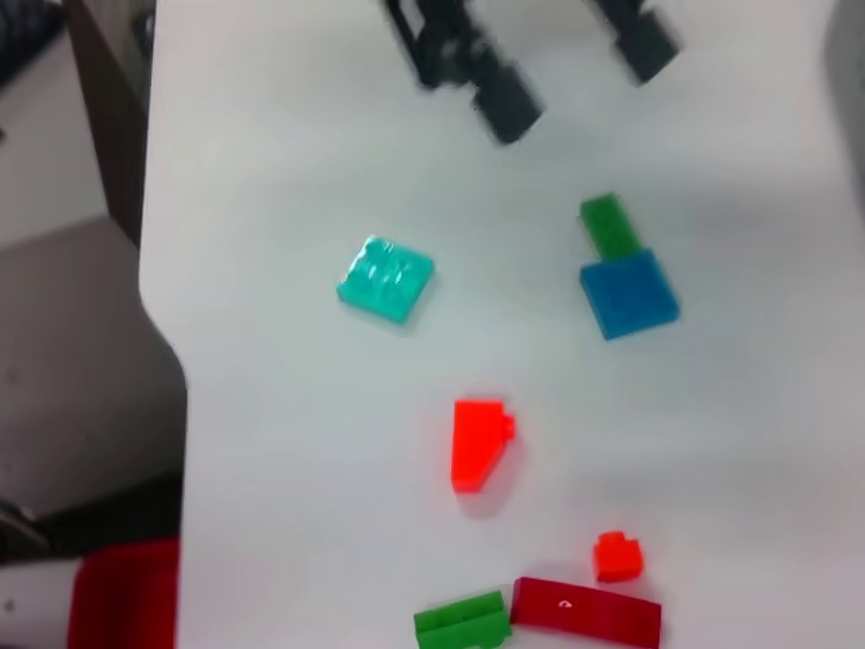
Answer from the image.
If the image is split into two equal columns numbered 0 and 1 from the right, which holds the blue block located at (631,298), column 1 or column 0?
column 0

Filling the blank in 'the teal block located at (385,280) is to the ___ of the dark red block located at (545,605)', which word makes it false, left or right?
right

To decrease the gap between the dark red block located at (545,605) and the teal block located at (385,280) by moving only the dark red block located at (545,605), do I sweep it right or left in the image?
left

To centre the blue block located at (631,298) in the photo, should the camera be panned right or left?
right

